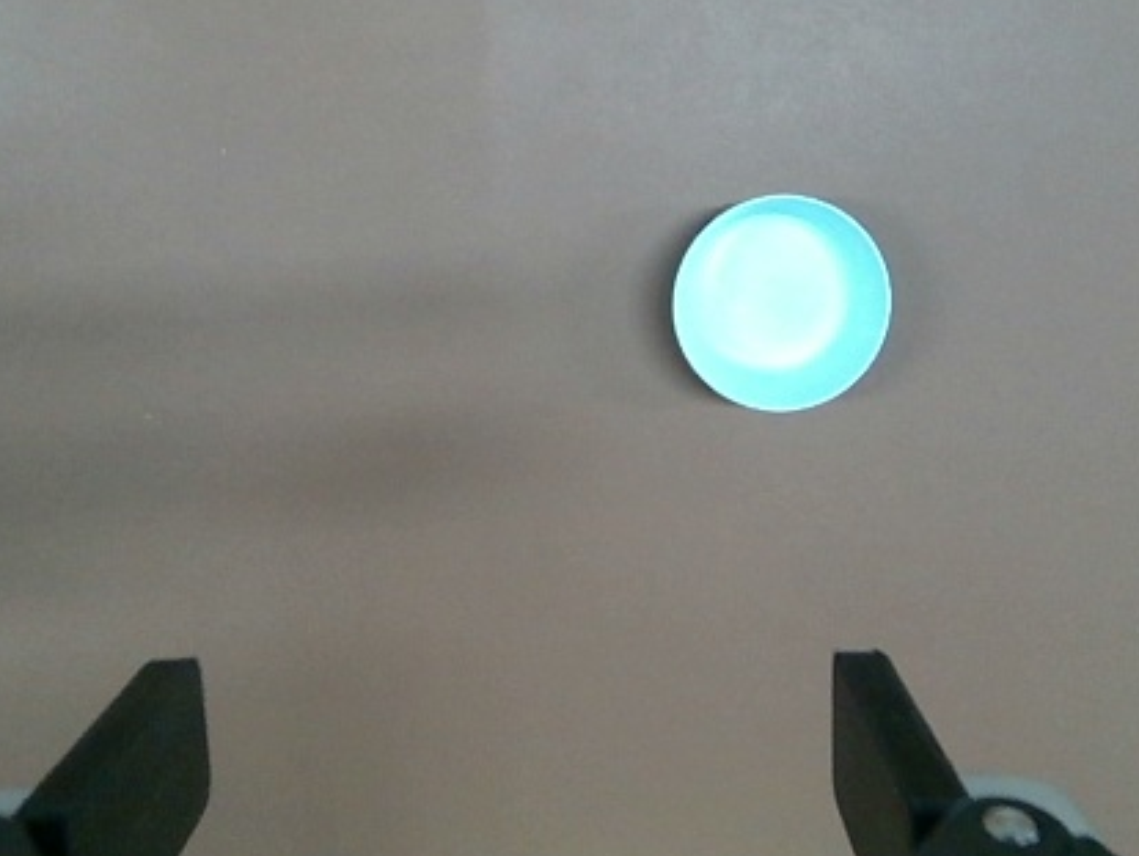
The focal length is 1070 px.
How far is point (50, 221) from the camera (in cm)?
63.1
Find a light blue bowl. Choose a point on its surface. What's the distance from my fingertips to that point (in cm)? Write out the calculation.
Where the fingertips would meet: at (520, 672), depth ≈ 16.4 cm
Light blue bowl: at (782, 282), depth ≈ 62.2 cm
Forward = object depth - fingertip depth = 62.2 - 16.4 = 45.8 cm
Right of the fingertips ≈ 12.3 cm
Down from the fingertips ≈ -6.1 cm
Total distance = sqrt(forward^2 + right^2 + down^2) = sqrt(45.8^2 + 12.3^2 + (-6.1)^2) = 47.8 cm
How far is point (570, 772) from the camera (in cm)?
67.4
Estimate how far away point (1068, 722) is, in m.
0.66
